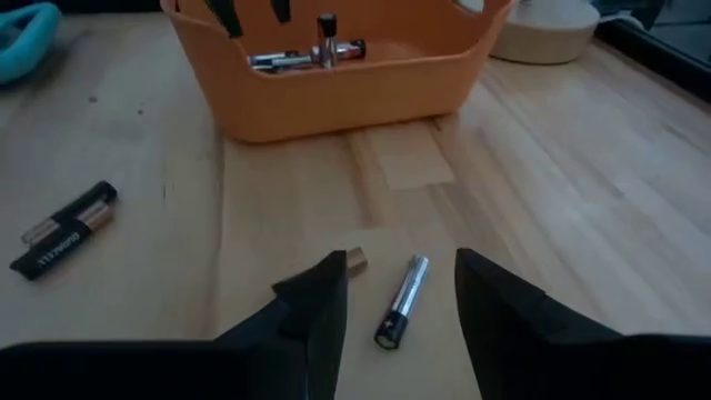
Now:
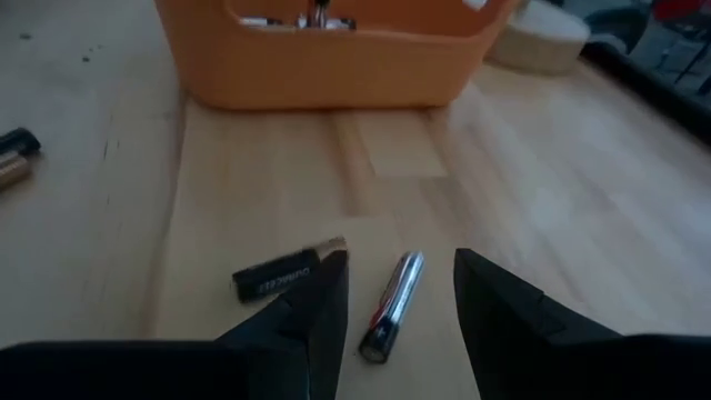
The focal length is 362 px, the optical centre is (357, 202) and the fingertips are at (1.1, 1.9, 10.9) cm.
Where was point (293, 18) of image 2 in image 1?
[308, 47]
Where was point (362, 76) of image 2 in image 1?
[368, 100]
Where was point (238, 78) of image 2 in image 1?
[261, 117]
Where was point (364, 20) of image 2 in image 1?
[373, 38]
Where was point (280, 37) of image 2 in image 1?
[291, 80]
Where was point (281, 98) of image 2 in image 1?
[300, 128]
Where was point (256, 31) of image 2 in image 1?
[270, 78]
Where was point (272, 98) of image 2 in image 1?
[292, 129]
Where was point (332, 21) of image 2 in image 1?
[342, 46]
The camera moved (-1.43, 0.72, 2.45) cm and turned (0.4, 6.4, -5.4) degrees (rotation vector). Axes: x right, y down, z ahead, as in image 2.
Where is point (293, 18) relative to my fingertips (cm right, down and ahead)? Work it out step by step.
Same point in image 1: (308, 47)
Lens distortion: small
Corrected for the turn = (308, 47) rotated by (-0.4, -6.4, 5.4) degrees = (281, 41)
Disparity in y = 41 - 18 = 23 px
Pixels from centre = 41 - 202 = -161 px
Depth = (focal length · move down - pixels from centre · move ahead) / disparity = (362 · 0.72 - (-161) · 2.45) / 23 = (260.64 - (-394.45)) / 23 = 655.09 / 23 = 28.5 cm
Right of the camera = (x - centre x) · depth / focal length = (293 - 357) · 28.5 / 362 = -5.0 cm
Down from the camera = (y - centre y) · depth / focal length = (18 - 202) · 28.5 / 362 = -14.5 cm
From the fingertips = (right, down, depth) - fingertips = (-5.0, -14.5, 28.5) - (1.1, 1.9, 10.9) = (-6.1, -16.4, 17.6) cm
Between the fingers? no
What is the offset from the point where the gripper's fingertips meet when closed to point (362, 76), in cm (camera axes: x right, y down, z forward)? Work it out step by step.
Same point in image 1: (368, 100)
Lens distortion: small
Corrected for the turn = (368, 100) rotated by (-0.4, -6.4, 5.4) degrees = (337, 102)
Disparity in y = 102 - 76 = 26 px
Pixels from centre = 102 - 202 = -100 px
Depth = (focal length · move down - pixels from centre · move ahead) / disparity = (362 · 0.72 - (-100) · 2.45) / 26 = (260.64 - (-245)) / 26 = 505.64 / 26 = 19.4 cm
Right of the camera = (x - centre x) · depth / focal length = (362 - 357) · 19.4 / 362 = 0.3 cm
Down from the camera = (y - centre y) · depth / focal length = (76 - 202) · 19.4 / 362 = -6.8 cm
From the fingertips = (right, down, depth) - fingertips = (0.3, -6.8, 19.4) - (1.1, 1.9, 10.9) = (-0.8, -8.7, 8.5) cm
Between the fingers? no
